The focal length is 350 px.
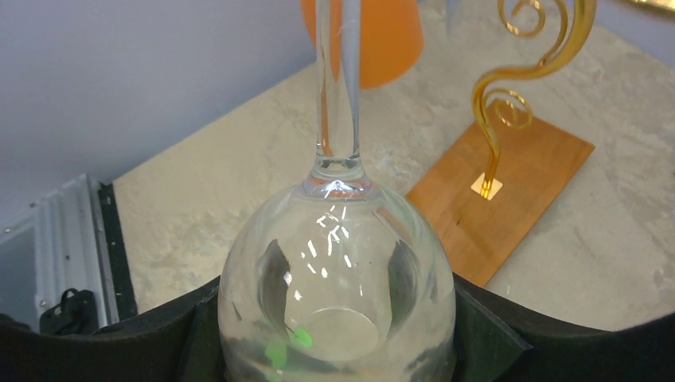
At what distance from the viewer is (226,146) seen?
0.508 m

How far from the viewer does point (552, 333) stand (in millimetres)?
64

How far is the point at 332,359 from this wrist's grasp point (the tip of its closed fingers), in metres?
0.069

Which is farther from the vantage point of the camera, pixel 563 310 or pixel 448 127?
pixel 448 127

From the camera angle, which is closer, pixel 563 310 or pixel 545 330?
pixel 545 330

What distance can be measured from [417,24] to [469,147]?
188 millimetres

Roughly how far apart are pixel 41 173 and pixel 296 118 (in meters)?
0.386

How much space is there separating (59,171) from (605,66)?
77.2 cm

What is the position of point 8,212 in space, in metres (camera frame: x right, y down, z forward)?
(-0.512, 0.027, 0.522)

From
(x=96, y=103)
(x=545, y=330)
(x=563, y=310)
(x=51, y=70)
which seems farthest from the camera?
(x=96, y=103)

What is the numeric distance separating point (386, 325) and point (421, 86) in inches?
17.60

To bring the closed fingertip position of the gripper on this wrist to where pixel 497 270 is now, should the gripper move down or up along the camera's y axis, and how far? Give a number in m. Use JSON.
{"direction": "down", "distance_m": 0.038}

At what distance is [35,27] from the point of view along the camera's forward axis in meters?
0.375

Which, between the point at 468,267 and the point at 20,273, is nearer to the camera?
the point at 468,267

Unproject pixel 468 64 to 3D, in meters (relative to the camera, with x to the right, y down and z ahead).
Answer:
(0.173, -0.181, 0.476)

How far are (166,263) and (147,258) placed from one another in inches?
1.33

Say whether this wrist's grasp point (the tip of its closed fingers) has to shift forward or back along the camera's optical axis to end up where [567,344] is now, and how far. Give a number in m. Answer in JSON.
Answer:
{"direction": "back", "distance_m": 0.095}

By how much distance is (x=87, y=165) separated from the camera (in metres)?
0.529

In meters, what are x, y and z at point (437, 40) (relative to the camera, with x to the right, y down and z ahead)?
(0.139, -0.229, 0.509)

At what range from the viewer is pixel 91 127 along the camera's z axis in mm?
487

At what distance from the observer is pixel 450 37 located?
0.505 meters

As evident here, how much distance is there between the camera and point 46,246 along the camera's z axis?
1.619 feet

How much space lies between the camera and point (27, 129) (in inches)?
17.65

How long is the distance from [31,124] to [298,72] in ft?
1.195

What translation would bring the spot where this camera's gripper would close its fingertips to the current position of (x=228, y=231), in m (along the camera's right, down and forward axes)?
(-0.146, 0.012, 0.296)

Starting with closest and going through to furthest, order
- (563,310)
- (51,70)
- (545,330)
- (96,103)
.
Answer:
1. (545,330)
2. (563,310)
3. (51,70)
4. (96,103)

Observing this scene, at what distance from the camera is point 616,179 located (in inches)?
14.29
